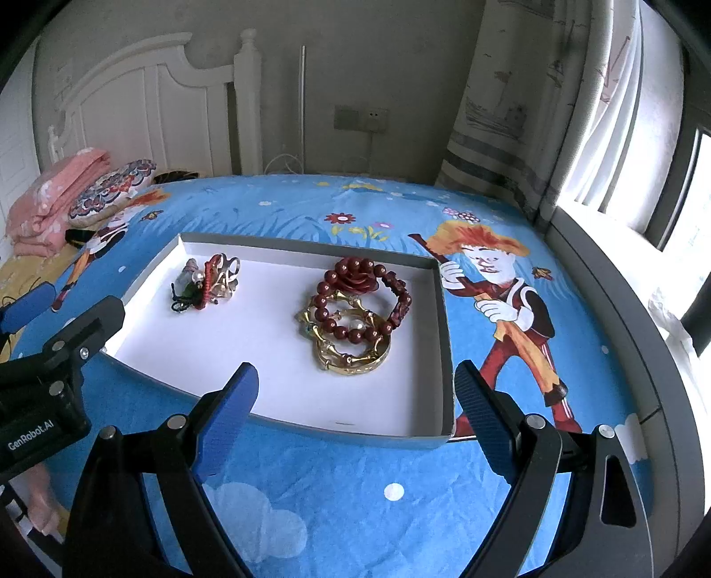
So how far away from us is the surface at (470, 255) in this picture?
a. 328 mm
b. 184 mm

a

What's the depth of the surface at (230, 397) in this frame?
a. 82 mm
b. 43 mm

a

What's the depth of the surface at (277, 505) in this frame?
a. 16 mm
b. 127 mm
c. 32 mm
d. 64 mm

b

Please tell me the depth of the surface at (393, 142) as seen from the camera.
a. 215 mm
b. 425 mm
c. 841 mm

c

